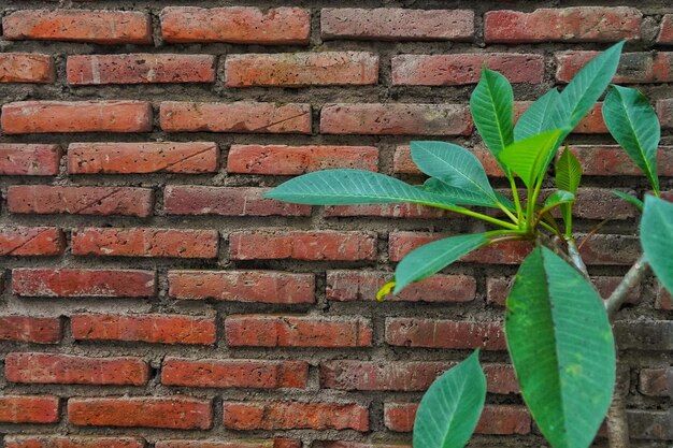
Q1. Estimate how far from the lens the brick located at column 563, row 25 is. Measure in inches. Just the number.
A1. 41.5

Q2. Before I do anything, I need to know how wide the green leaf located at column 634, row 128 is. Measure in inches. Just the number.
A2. 2.3

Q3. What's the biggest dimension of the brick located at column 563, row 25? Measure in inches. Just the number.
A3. 8.7

